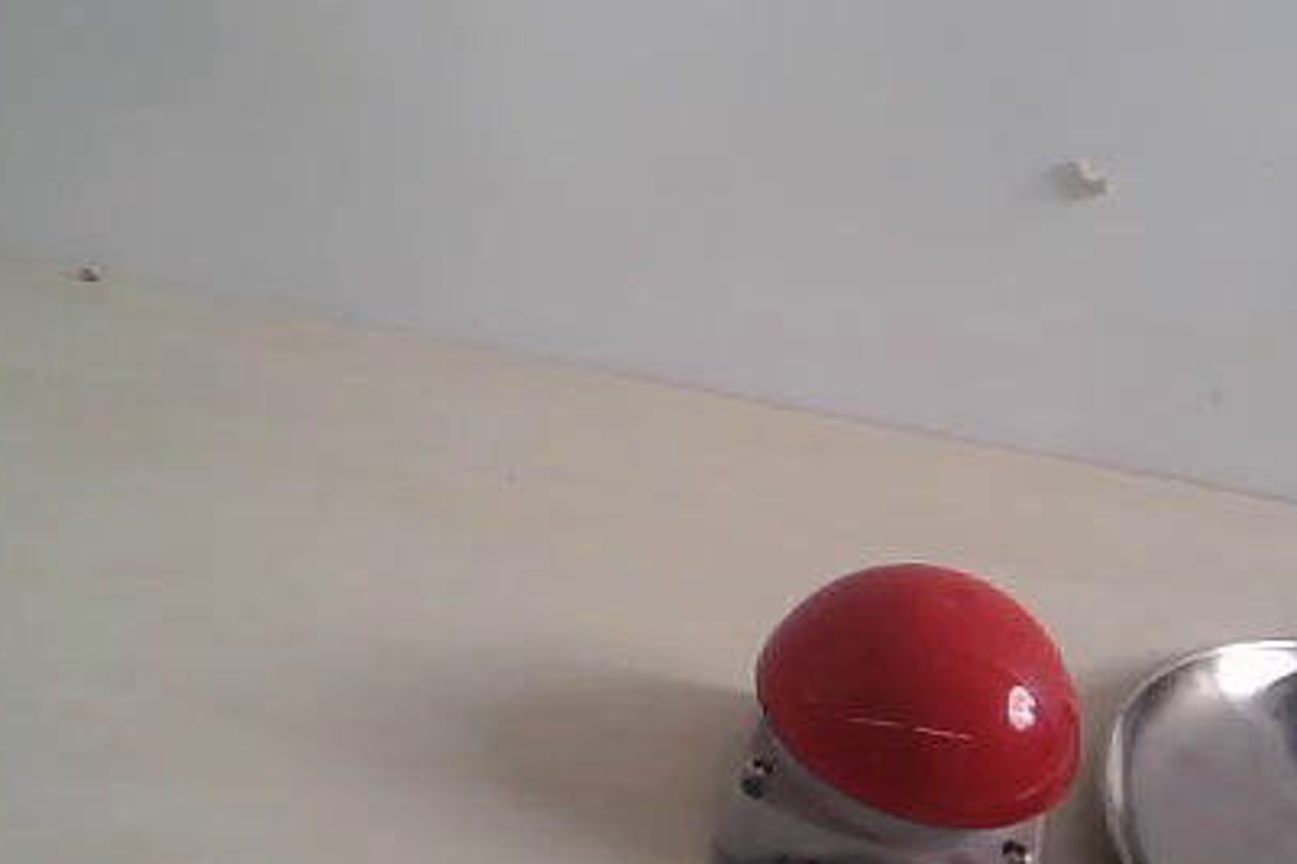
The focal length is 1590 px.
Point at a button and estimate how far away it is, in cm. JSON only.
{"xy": [920, 694], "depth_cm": 35.9}
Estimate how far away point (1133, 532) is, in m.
0.654
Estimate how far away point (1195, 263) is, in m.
0.645
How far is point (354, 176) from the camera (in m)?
0.628
